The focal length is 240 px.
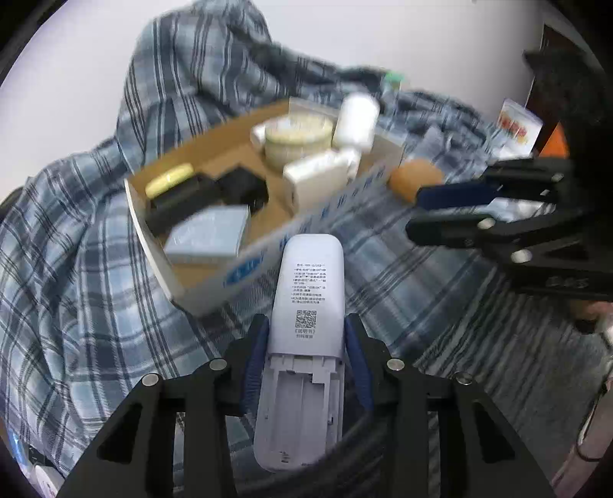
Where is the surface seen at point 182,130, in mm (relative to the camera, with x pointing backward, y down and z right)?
(-237, -162, -157)

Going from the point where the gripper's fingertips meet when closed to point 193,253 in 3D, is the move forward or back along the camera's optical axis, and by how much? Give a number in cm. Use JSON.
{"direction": "forward", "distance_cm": 2.7}

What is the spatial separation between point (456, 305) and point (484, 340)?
3.7 centimetres

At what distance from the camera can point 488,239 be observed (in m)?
0.086

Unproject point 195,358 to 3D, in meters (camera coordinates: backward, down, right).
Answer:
(-0.135, 0.067, -0.074)

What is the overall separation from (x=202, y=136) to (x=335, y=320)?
244mm

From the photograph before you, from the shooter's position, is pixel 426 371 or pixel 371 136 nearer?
pixel 426 371

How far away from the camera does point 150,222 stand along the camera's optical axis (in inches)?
6.17

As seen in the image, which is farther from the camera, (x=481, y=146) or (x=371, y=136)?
(x=481, y=146)

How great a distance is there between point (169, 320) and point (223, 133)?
0.216 metres

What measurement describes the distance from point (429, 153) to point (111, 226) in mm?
365

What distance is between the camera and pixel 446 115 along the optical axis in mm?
247

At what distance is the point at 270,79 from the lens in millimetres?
265

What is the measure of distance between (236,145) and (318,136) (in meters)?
0.126

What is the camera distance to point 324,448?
0.259 ft

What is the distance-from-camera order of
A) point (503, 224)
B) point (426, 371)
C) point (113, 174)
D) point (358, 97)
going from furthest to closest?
point (113, 174), point (358, 97), point (426, 371), point (503, 224)

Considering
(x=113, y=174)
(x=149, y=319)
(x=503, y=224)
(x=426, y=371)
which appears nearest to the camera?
(x=503, y=224)

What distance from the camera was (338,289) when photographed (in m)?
0.125

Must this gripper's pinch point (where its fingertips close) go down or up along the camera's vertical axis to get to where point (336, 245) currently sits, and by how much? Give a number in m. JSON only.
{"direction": "up", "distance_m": 0.043}

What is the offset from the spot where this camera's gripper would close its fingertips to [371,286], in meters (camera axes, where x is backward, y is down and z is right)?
(-0.031, -0.015, 0.046)

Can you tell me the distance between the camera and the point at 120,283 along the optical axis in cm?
16.2

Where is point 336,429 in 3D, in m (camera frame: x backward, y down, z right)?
(-0.086, 0.078, 0.014)

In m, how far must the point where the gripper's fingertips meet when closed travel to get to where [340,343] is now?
0.029

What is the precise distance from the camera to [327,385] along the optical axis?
9.6 centimetres

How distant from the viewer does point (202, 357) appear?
0.135 m

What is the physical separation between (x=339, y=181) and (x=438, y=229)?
0.092 m
